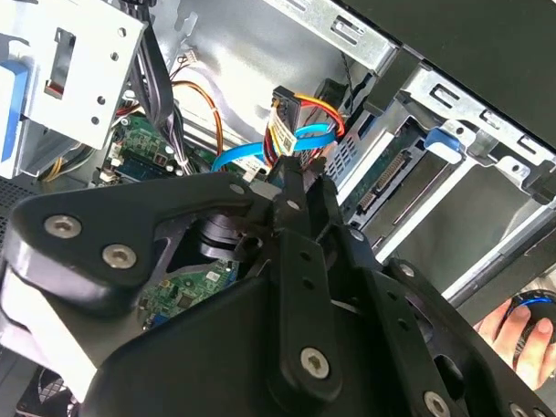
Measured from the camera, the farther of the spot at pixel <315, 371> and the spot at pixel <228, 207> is the spot at pixel <228, 207>.
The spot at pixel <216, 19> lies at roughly 27.7 centimeters from the camera.
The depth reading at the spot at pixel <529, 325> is 38.6 centimeters.
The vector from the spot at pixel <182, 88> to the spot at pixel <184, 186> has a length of 22.8 centimeters.
